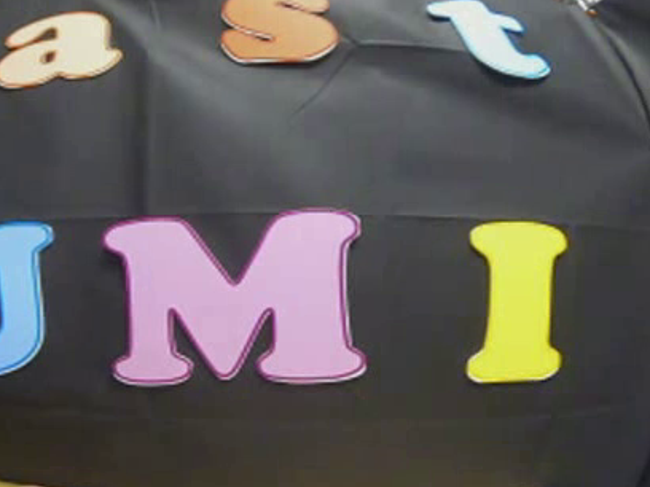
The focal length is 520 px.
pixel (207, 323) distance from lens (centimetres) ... 69
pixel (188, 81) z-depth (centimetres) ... 74
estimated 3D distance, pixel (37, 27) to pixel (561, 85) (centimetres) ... 95
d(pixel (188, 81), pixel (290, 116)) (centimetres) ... 17
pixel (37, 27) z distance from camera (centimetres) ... 71
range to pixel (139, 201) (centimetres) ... 71
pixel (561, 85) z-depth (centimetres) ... 84
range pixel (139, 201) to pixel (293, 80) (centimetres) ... 33
